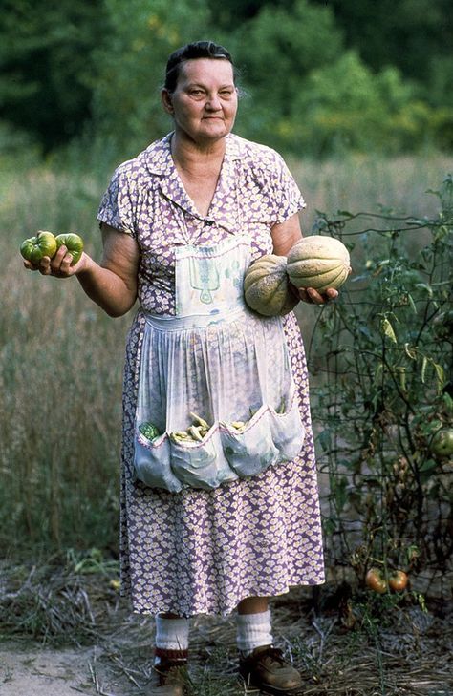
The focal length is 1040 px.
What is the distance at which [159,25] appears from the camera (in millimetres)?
15180

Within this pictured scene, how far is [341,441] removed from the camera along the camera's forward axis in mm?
5156

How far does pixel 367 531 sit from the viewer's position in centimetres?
346

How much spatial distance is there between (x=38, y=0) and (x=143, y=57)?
769cm

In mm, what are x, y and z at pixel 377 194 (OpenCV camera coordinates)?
(1184, -1202, 8102)

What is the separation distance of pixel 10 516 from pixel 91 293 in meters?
1.75

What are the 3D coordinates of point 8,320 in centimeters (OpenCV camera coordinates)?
(-119, -15, 567)

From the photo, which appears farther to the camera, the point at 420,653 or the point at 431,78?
the point at 431,78

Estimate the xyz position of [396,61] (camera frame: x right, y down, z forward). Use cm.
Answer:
(462, -780, 2822)

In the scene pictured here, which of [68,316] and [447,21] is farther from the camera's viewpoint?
[447,21]

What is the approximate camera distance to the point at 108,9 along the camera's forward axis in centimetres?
1778

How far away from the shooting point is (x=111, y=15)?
663 inches

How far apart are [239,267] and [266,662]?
1221 millimetres

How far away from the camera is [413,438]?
3502mm

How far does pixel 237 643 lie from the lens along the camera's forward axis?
3.34m

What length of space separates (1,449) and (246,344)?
6.31ft

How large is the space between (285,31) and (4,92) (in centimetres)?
664

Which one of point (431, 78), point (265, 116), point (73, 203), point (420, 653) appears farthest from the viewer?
point (431, 78)

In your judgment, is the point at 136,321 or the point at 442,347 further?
the point at 442,347

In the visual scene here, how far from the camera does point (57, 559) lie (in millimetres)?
4258

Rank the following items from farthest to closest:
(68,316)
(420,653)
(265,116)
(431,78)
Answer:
(431,78) → (265,116) → (68,316) → (420,653)

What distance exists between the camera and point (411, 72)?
28.4 metres

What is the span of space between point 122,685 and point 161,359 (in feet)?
3.75
